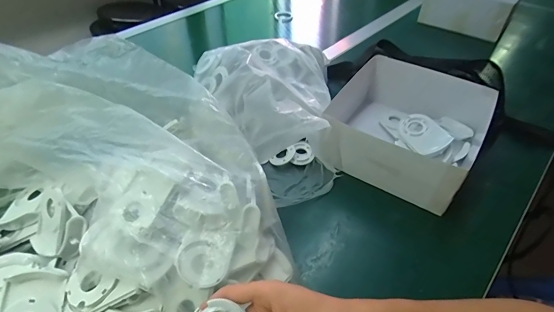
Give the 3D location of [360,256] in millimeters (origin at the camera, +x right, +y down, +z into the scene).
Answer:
(107, 129, 423)

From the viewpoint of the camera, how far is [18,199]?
0.465 meters

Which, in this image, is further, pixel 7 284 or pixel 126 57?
pixel 126 57

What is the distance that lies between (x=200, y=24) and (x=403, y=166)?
2.124m

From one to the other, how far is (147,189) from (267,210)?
0.142 metres

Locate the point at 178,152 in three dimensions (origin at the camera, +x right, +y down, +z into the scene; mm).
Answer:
(-121, -5, 402)

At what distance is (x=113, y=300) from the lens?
13.65 inches

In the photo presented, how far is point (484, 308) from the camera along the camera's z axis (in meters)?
0.319

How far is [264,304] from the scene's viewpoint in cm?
30.0

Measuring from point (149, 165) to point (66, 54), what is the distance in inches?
20.31

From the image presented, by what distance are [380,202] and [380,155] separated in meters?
0.076

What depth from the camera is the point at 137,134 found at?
0.421 meters

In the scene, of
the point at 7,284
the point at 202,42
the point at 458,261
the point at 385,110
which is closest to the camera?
the point at 7,284

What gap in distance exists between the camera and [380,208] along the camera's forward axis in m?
0.476

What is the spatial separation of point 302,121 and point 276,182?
11.0 centimetres

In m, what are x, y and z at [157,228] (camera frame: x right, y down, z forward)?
(-0.122, 0.074, 0.336)

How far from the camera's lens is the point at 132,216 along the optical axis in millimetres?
371

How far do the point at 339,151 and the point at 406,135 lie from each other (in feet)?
0.387

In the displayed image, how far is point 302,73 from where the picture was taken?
0.563 metres

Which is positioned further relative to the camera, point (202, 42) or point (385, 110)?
point (202, 42)

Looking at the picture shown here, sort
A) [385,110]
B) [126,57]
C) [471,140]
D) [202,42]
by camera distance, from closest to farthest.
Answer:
[471,140] < [385,110] < [126,57] < [202,42]

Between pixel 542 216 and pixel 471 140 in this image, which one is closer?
pixel 471 140

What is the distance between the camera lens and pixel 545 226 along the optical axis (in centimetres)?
63.6
